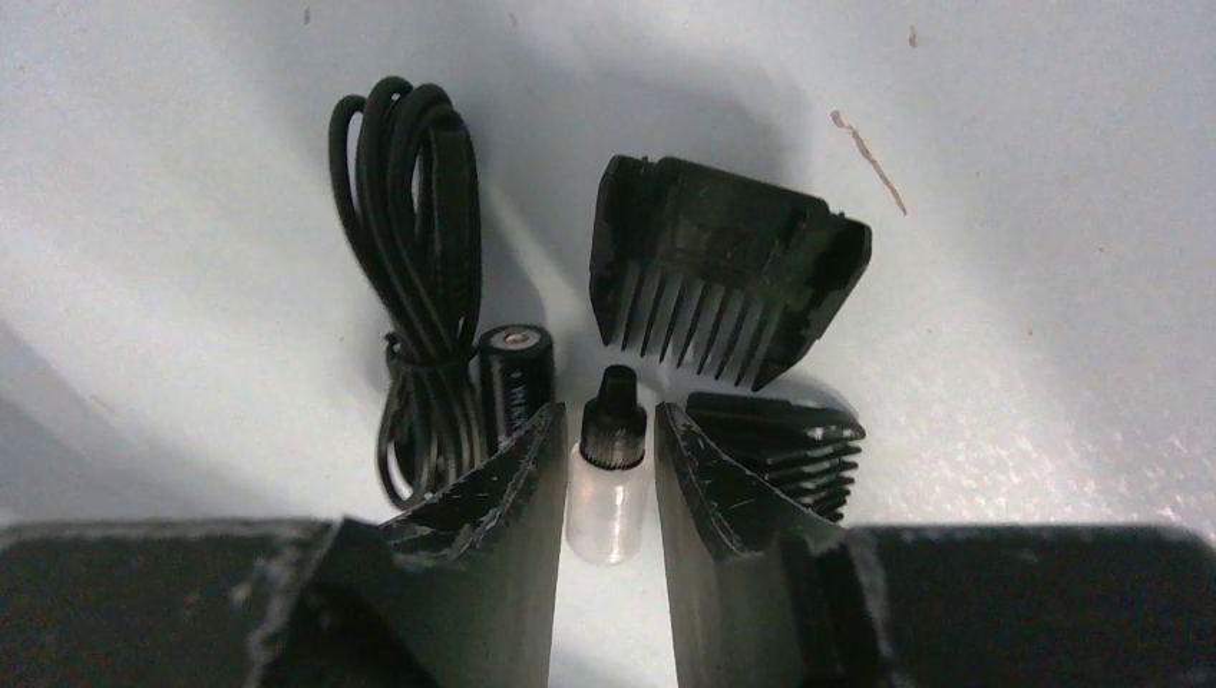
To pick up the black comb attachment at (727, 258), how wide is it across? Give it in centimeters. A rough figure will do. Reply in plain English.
The span of the black comb attachment at (727, 258) from edge to edge is 5 cm.
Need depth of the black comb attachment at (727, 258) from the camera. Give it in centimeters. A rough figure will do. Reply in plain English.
Looking through the camera, the black comb attachment at (727, 258) is about 12 cm away.
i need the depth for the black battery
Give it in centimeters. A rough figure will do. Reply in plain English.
Relative to the camera, the black battery sits at a depth of 14 cm.
